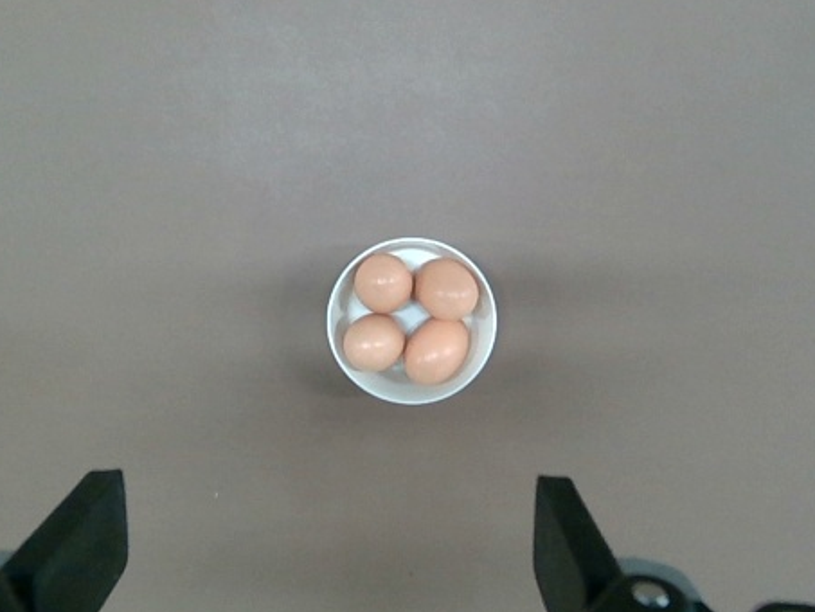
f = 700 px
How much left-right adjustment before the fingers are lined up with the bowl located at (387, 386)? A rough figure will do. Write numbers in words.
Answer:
Right: two centimetres
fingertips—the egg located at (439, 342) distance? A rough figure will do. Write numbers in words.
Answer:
Thirty-three centimetres
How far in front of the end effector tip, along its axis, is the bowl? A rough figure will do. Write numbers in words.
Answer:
Thirty-three centimetres
